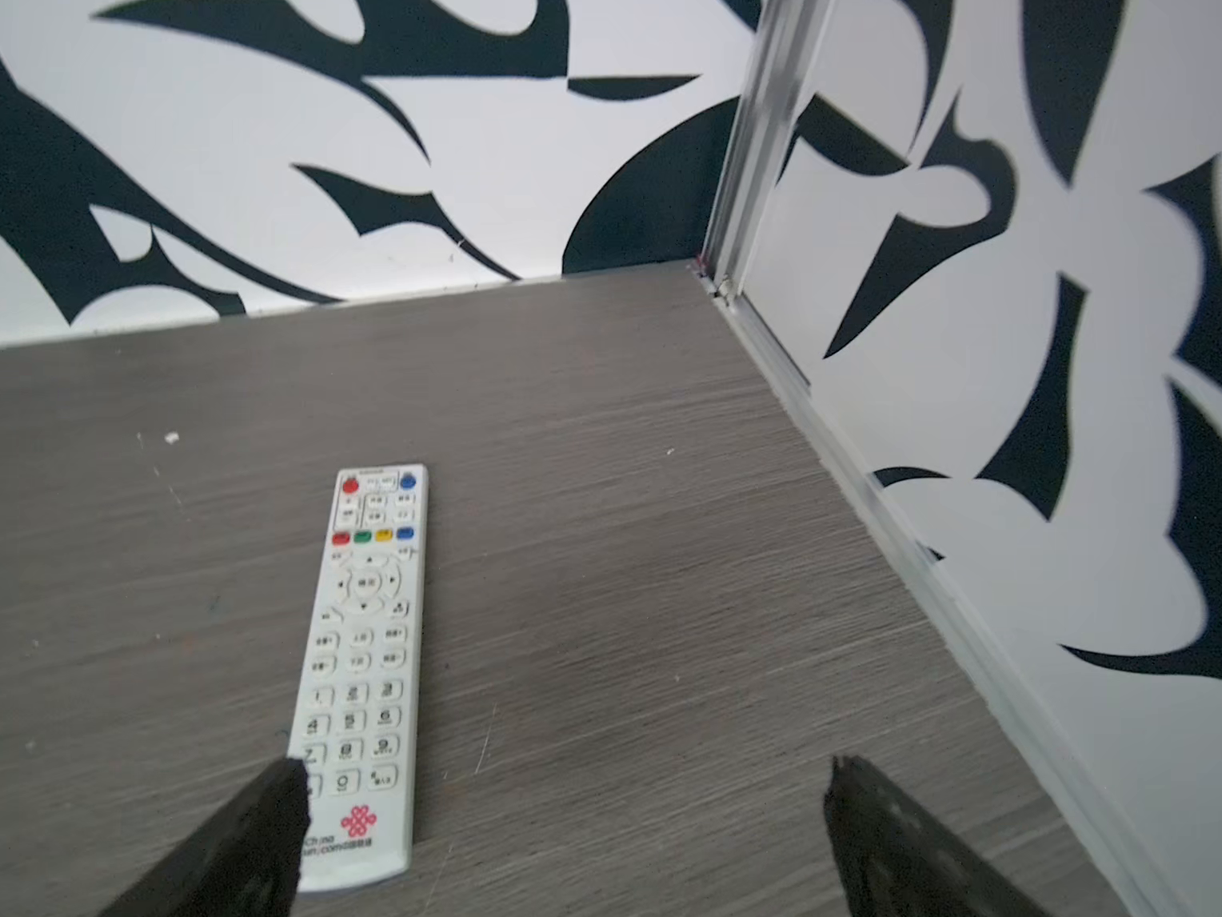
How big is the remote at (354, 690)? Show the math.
Actual size ≈ 18.2 cm
Edges: (346, 888), (364, 468)
Size in pixels = √((364 - 346)² + (888 - 468)²) = 420 px
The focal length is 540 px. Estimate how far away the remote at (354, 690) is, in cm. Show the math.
Depth = focal length · actual size / size in pixels = 540 · 18.2 / 420 = 23.4 cm
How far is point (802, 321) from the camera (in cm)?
45.0
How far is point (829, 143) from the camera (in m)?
0.388
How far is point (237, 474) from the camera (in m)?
0.318
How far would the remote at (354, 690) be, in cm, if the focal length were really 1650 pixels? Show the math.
Depth = focal length · actual size / size in pixels = 1650 · 18.2 / 420 = 71.5 cm
